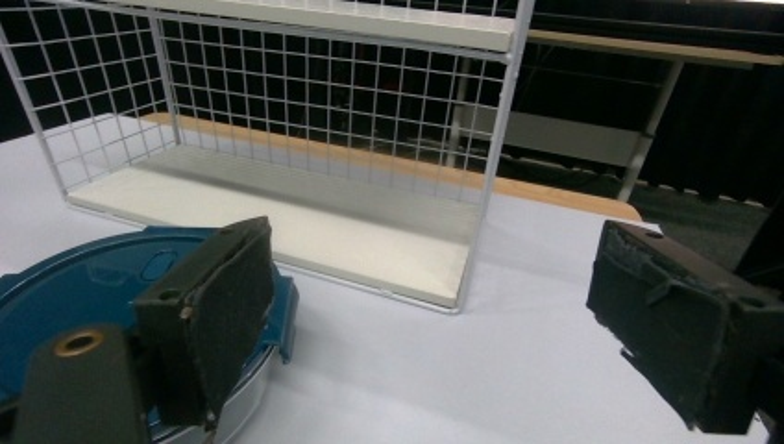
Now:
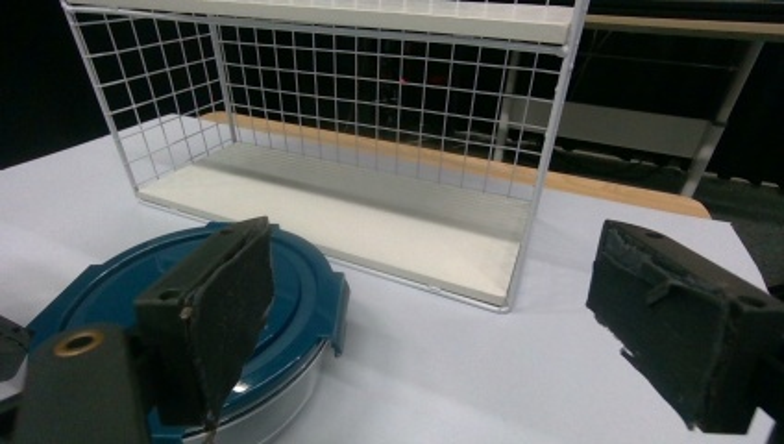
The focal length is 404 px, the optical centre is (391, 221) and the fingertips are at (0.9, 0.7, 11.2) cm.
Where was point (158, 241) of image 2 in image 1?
[89, 247]
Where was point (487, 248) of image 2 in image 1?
[438, 251]
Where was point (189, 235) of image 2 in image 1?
[122, 241]
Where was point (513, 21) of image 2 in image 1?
[460, 27]
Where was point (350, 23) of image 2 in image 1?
[300, 23]
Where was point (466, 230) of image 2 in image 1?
[418, 234]
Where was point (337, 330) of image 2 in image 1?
[285, 336]
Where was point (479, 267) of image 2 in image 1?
[431, 270]
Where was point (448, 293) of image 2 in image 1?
[399, 296]
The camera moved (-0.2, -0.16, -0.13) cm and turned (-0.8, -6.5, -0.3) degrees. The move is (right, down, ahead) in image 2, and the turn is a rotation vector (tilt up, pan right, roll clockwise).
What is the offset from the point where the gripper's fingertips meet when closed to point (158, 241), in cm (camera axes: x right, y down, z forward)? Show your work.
In image 1: (89, 247)
Lens distortion: small
Corrected for the turn = (89, 247) rotated by (0.8, 6.5, 0.3) degrees = (155, 238)
Parallax in x = 155 - 158 = -3 px, too small to triangulate
Depth ≈ 25.1 cm
Right of the camera = (x - centre x) · depth / focal length = (158 - 391) · 25.1 / 404 = -14.5 cm
Down from the camera = (y - centre y) · depth / focal length = (241 - 221) · 25.1 / 404 = 1.2 cm
Offset = (right, down, depth) - fingertips = (-14.5, 1.2, 25.1) - (0.9, 0.7, 11.2) = (-15.4, 0.5, 13.9) cm
Would the fingertips close on that exact spot? no
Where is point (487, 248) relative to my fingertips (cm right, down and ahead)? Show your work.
In image 1: (438, 251)
Lens distortion: small
Corrected for the turn = (438, 251) rotated by (0.8, 6.5, 0.3) degrees = (485, 246)
Parallax in x = 485 - 487 = -2 px, too small to triangulate
Depth ≈ 34.9 cm
Right of the camera = (x - centre x) · depth / focal length = (487 - 391) · 34.9 / 404 = 8.3 cm
Down from the camera = (y - centre y) · depth / focal length = (248 - 221) · 34.9 / 404 = 2.3 cm
Offset = (right, down, depth) - fingertips = (8.3, 2.3, 34.9) - (0.9, 0.7, 11.2) = (7.4, 1.6, 23.7) cm
Would the fingertips close on that exact spot? no
